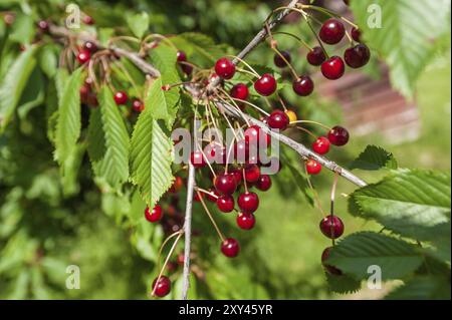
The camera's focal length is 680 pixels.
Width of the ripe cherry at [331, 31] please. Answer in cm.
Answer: 1.7 cm
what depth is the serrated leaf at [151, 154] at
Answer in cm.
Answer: 49.8 cm
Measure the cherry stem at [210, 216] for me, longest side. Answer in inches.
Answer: 1.7 in
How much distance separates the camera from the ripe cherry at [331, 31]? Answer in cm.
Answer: 45.0 cm
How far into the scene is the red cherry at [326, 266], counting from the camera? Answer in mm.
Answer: 464 mm
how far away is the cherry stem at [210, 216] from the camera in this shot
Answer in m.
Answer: 0.488 m
